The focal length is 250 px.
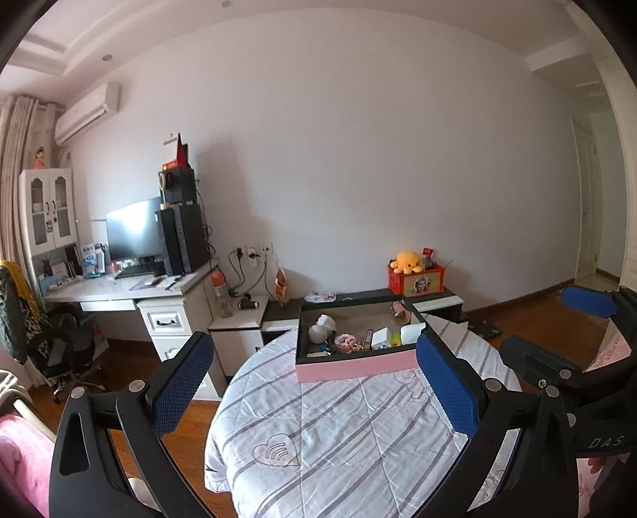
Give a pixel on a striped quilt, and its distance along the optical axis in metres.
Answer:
[339, 430], 0.301 metres

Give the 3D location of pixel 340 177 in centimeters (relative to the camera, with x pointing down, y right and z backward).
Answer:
(-51.3, 17.2, -142.2)

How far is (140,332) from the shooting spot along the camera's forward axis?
1654 mm

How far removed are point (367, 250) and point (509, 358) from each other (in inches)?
57.68

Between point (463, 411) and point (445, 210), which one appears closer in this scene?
point (463, 411)

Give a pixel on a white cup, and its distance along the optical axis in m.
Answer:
(412, 333), 0.464 m

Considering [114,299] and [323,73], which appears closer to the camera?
[114,299]

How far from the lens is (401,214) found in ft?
4.87

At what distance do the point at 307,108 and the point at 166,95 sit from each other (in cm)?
105.3

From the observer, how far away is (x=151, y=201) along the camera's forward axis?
1.25 metres

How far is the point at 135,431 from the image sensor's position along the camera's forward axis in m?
0.04

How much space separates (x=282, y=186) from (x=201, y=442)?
1.50 m

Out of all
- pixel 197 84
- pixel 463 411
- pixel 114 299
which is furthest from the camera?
pixel 197 84

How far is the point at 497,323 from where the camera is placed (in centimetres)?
152.1

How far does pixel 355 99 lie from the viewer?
1.31 metres

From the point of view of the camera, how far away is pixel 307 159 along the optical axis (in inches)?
54.73

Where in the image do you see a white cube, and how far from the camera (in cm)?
(382, 338), 47.7 cm

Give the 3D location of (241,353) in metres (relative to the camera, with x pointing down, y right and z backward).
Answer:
(0.504, -0.394, -1.256)

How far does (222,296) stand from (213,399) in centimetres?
61.6

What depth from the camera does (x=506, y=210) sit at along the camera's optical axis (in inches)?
58.88
